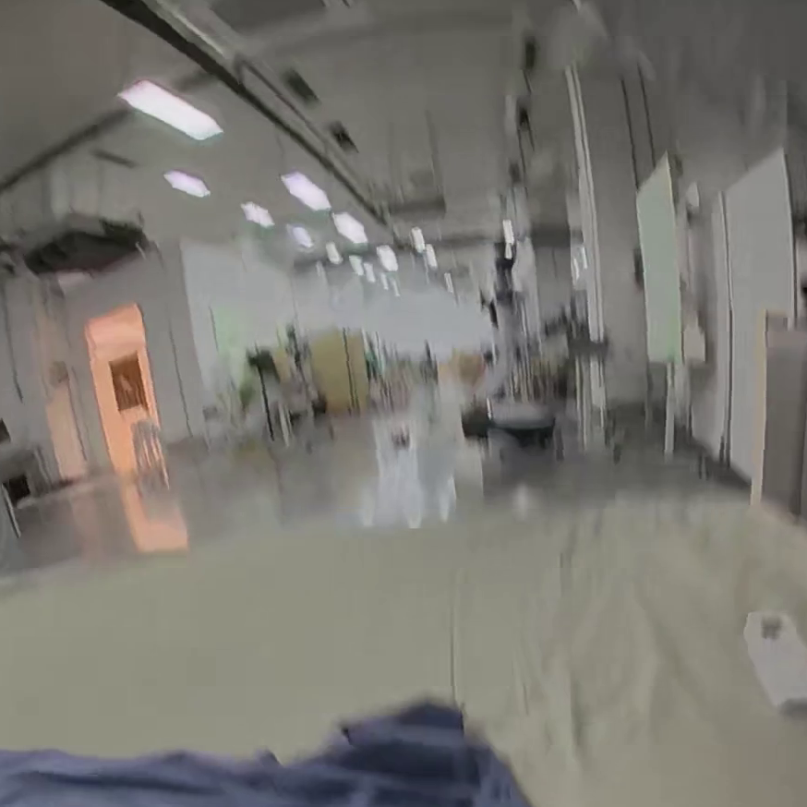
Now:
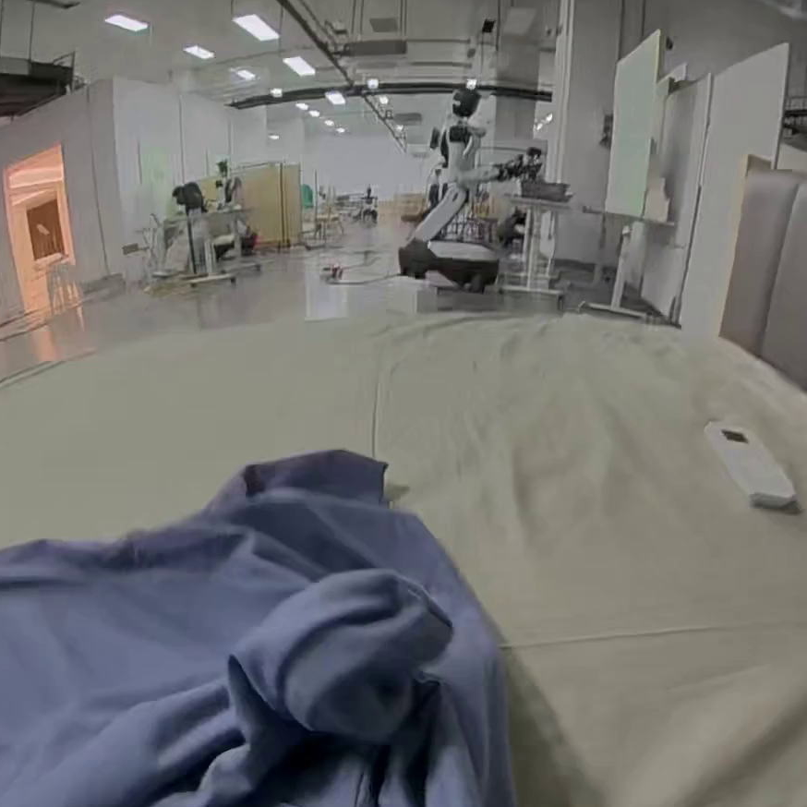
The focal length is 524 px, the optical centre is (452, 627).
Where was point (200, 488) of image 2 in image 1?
[308, 714]
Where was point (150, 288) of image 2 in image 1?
[230, 452]
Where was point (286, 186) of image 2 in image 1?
[352, 355]
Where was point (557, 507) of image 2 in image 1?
[609, 738]
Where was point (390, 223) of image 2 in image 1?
[450, 382]
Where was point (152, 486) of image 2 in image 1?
[266, 715]
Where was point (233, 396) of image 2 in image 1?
[326, 619]
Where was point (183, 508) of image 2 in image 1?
[299, 741]
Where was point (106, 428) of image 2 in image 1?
[215, 644]
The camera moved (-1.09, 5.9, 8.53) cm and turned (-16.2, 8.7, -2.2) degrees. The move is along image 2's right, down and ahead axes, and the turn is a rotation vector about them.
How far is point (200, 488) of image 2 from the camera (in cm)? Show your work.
Same point in image 1: (308, 714)
Lens distortion: too large to triangulate
Depth ≈ 37.1 cm
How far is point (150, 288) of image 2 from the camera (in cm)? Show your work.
Same point in image 1: (230, 452)
Lens distortion: too large to triangulate
Depth ≈ 442.7 cm
